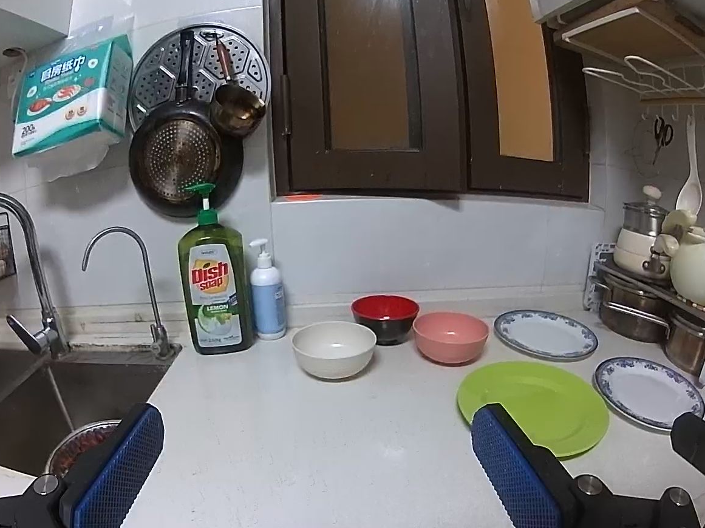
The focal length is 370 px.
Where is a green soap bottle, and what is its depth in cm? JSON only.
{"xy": [212, 250], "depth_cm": 57.4}
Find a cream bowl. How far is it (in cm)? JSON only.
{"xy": [347, 359], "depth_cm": 50.9}
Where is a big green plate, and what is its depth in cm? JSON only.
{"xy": [559, 411], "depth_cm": 40.7}
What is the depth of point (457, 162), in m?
0.60
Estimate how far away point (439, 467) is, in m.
0.36
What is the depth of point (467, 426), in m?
0.42
